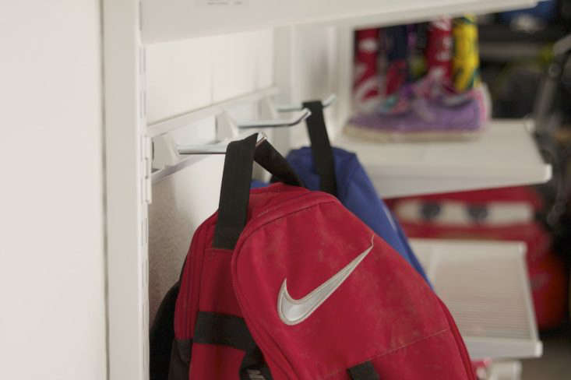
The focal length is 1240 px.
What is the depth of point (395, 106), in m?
2.210
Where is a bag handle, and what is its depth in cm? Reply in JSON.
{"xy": [242, 185], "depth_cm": 116.8}
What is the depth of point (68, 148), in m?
1.083
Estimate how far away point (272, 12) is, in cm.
112.7
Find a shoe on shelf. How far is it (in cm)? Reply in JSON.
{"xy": [425, 117], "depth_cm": 213.5}
